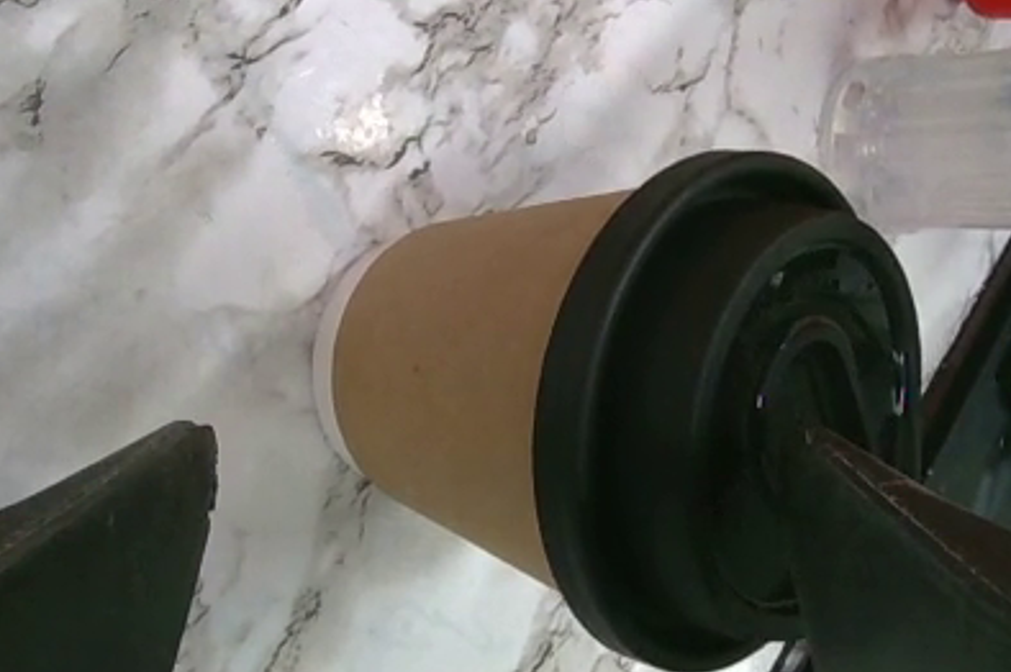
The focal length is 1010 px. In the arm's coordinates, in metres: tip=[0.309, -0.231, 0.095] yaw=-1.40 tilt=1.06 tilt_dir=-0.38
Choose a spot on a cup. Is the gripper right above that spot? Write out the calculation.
Cup: at (555, 375)
Going straight down, the gripper lands at: (492, 449)
Offset right in the picture ≈ 0.003 m
Offset up in the picture ≈ 0.012 m
Picture right, in the arm's axes = (cos(yaw), sin(yaw)) = (cos(-1.40), sin(-1.40)) = (0.170, -0.985)
Picture up, in the arm's axes = (-sin(yaw), cos(yaw)) = (0.985, 0.170)
Move = offset right · picture right + offset up · picture up = 0.003 · (0.170, -0.985) + 0.012 · (0.985, 0.170) = (0.012, -0.001) m
Target = tip + move = (0.309, -0.231) + (0.012, -0.001) = (0.321, -0.232) m
Distance to move = √(0.012² + (-0.001)²) = 0.012 m
Lined up (within 0.02 m)? 0.012 < 0.02, so yes
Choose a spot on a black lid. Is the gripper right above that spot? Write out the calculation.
Black lid: at (730, 298)
Going straight down, the gripper lands at: (492, 449)
Offset right in the picture ≈ 0.018 m
Offset up in the picture ≈ 0.022 m
Picture right, in the arm's axes = (cos(yaw), sin(yaw)) = (cos(-1.40), sin(-1.40)) = (0.170, -0.985)
Picture up, in the arm's axes = (-sin(yaw), cos(yaw)) = (0.985, 0.170)
Move = offset right · picture right + offset up · picture up = 0.018 · (0.170, -0.985) + 0.022 · (0.985, 0.170) = (0.025, -0.014) m
Target = tip + move = (0.309, -0.231) + (0.025, -0.014) = (0.334, -0.245) m
Distance to move = √(0.025² + (-0.014)²) = 0.029 m
Lined up (within 0.02 m)? 0.029 ≥ 0.02, so no
